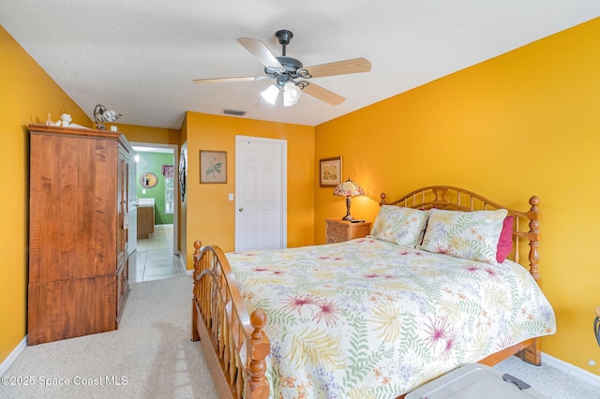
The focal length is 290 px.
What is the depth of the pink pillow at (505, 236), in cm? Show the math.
Edge pixels: (508, 215), (502, 262)
True size: about 37.0 cm
Size in pixels = sqrt((508 - 502)^2 + (262 - 215)^2) = 47 px
Depth = focal length * true size / size in pixels = 290 * 37.0 / 47 = 228.3 cm
